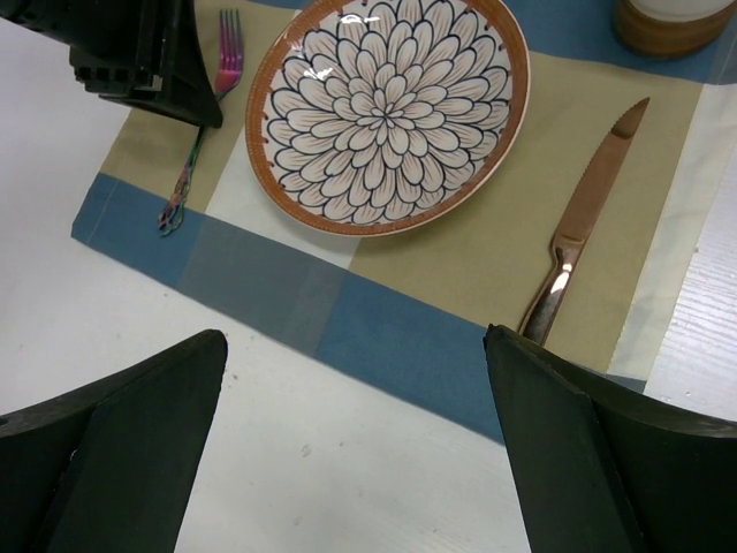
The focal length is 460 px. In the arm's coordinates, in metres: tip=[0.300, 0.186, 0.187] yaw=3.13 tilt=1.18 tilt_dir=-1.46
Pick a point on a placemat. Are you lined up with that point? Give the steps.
Placemat: at (393, 310)
Going straight down, the gripper lands at: (437, 374)
Gap right in the picture ≈ -0.028 m
Gap up in the picture ≈ 0.044 m
Picture right, in the arm's axes = (cos(yaw), sin(yaw)) = (cos(3.13), sin(3.13)) = (-1.000, 0.012)
Picture up, in the arm's axes = (-sin(yaw), cos(yaw)) = (-0.012, -1.000)
Move = gap right · picture right + gap up · picture up = -0.028 · (-1.000, 0.012) + 0.044 · (-0.012, -1.000) = (0.027, -0.044) m
Target = tip + move = (0.300, 0.186) + (0.027, -0.044) = (0.327, 0.142) m
Distance to move = √(0.027² + (-0.044)²) = 0.052 m
Lined up (within 0.02 m)? 0.052 ≥ 0.02, so no
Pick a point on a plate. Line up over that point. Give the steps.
Plate: at (387, 104)
Going straight down, the gripper lands at: (437, 374)
Gap right in the picture ≈ -0.023 m
Gap up in the picture ≈ 0.199 m
Picture right, in the arm's axes = (cos(yaw), sin(yaw)) = (cos(3.13), sin(3.13)) = (-1.000, 0.012)
Picture up, in the arm's axes = (-sin(yaw), cos(yaw)) = (-0.012, -1.000)
Move = gap right · picture right + gap up · picture up = -0.023 · (-1.000, 0.012) + 0.199 · (-0.012, -1.000) = (0.021, -0.199) m
Target = tip + move = (0.300, 0.186) + (0.021, -0.199) = (0.321, -0.013) m
Distance to move = √(0.021² + (-0.199)²) = 0.200 m
Lined up to begin with (within 0.02 m)? 0.200 ≥ 0.02, so no
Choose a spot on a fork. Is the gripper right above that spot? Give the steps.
Fork: at (232, 37)
Going straight down, the gripper lands at: (437, 374)
Gap right in the picture ≈ -0.164 m
Gap up in the picture ≈ 0.300 m
Picture right, in the arm's axes = (cos(yaw), sin(yaw)) = (cos(3.13), sin(3.13)) = (-1.000, 0.012)
Picture up, in the arm's axes = (-sin(yaw), cos(yaw)) = (-0.012, -1.000)
Move = gap right · picture right + gap up · picture up = -0.164 · (-1.000, 0.012) + 0.300 · (-0.012, -1.000) = (0.160, -0.302) m
Target = tip + move = (0.300, 0.186) + (0.160, -0.302) = (0.460, -0.116) m
Distance to move = √(0.160² + (-0.302)²) = 0.342 m
Lined up (within 0.02 m)? 0.342 ≥ 0.02, so no
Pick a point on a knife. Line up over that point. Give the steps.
Knife: at (577, 224)
Going straight down, the gripper lands at: (437, 374)
Gap right in the picture ≈ 0.095 m
Gap up in the picture ≈ 0.090 m
Picture right, in the arm's axes = (cos(yaw), sin(yaw)) = (cos(3.13), sin(3.13)) = (-1.000, 0.012)
Picture up, in the arm's axes = (-sin(yaw), cos(yaw)) = (-0.012, -1.000)
Move = gap right · picture right + gap up · picture up = 0.095 · (-1.000, 0.012) + 0.090 · (-0.012, -1.000) = (-0.096, -0.089) m
Target = tip + move = (0.300, 0.186) + (-0.096, -0.089) = (0.204, 0.097) m
Distance to move = √((-0.096)² + (-0.089)²) = 0.131 m
Lined up to begin with (within 0.02 m)? 0.131 ≥ 0.02, so no
